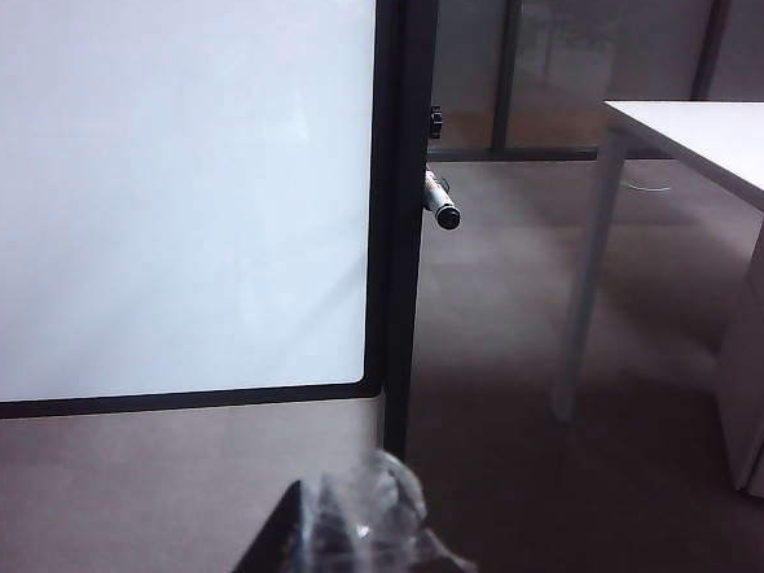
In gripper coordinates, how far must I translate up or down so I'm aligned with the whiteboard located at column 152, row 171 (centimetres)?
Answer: Down 7.9 centimetres
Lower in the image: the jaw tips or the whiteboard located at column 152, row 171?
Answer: The jaw tips
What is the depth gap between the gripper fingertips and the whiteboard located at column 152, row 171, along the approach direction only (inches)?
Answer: ~12.3 inches
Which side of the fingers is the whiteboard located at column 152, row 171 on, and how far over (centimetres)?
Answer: Left 14.5 centimetres
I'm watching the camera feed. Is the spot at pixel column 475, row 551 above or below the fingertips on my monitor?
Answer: Below
